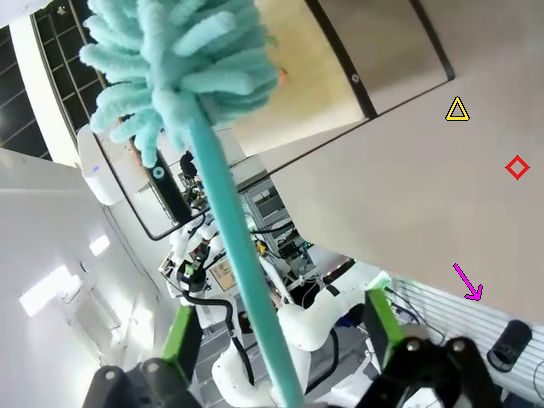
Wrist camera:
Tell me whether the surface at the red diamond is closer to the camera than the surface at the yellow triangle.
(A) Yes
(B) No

A

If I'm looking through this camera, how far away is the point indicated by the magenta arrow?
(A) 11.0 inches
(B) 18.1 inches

B

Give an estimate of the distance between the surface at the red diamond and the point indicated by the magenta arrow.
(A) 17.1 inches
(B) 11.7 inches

B

